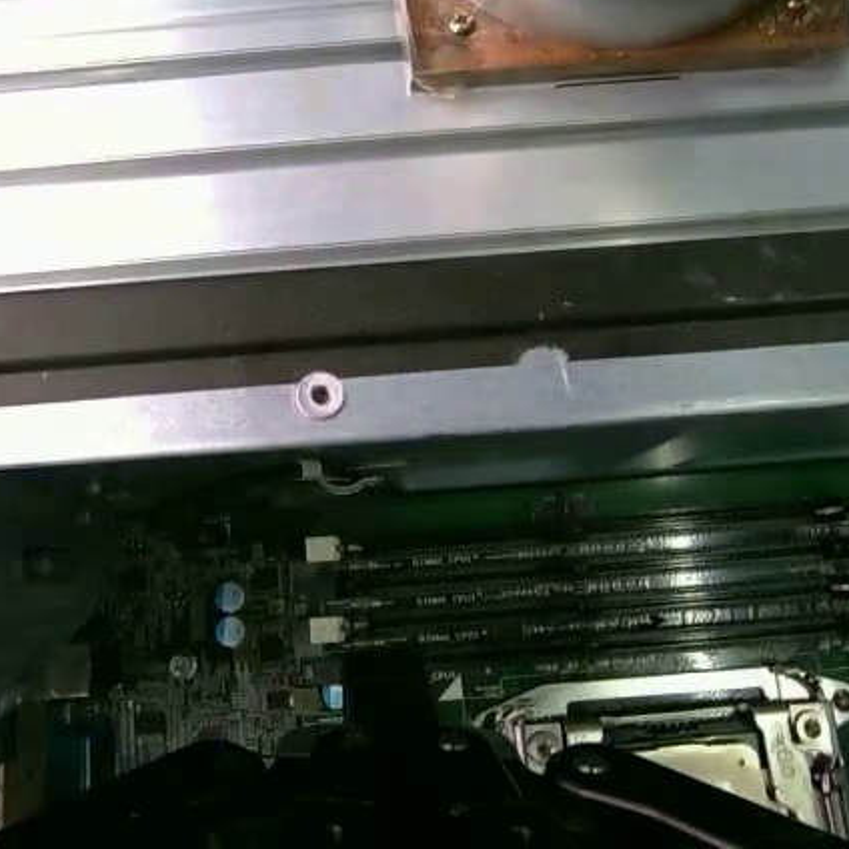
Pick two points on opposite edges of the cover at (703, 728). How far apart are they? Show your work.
Actual size ≈ 8.2 cm
Edges: (523, 692), (842, 757)
Size in pixels = √((842 - 523)² + (757 - 692)²) = 326 px
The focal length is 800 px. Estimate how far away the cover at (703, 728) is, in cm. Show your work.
Distance from the camera = focal length · actual size / size in pixels = 800 · 8.2 / 326 = 20.1 cm
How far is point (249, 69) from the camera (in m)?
0.285
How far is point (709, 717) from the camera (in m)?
0.205
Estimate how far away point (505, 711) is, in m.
0.209
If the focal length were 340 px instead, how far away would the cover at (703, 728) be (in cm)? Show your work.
Distance from the camera = focal length · actual size / size in pixels = 340 · 8.2 / 326 = 8.6 cm
